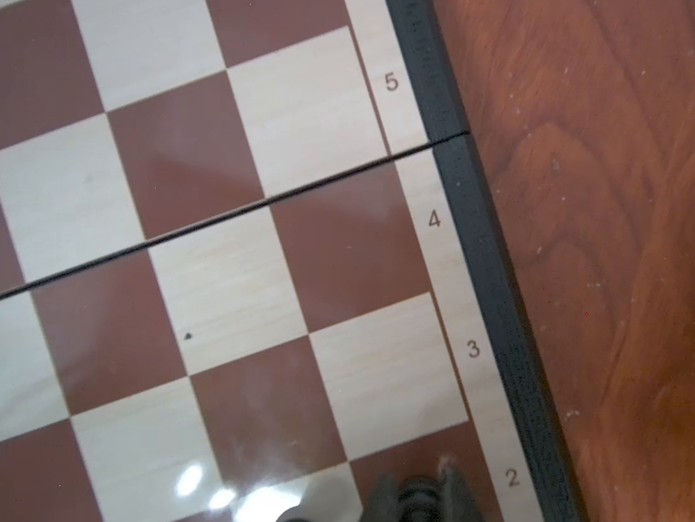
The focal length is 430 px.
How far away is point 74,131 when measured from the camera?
119 millimetres

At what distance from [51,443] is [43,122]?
0.07 m

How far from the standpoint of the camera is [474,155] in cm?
10.2

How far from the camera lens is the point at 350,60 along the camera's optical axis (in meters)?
0.11

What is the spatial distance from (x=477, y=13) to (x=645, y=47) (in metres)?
0.05

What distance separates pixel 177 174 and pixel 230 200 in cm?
1.4

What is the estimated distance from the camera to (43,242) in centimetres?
12.2

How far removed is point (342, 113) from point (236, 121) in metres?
0.03

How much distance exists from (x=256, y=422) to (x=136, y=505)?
0.04 metres

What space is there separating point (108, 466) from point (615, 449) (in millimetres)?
134

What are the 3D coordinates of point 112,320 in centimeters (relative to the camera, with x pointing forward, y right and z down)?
(11.9, -5.7, 1.3)

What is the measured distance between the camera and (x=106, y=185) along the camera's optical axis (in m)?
0.12

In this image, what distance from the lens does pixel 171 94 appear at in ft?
0.38

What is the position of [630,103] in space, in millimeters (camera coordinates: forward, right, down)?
(109, 80, -42)

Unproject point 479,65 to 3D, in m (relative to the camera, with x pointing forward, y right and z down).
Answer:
(0.116, 0.037, -0.052)

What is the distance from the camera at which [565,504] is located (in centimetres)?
10.0

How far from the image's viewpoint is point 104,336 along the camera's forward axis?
0.12 metres

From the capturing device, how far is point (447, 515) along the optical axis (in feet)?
0.26
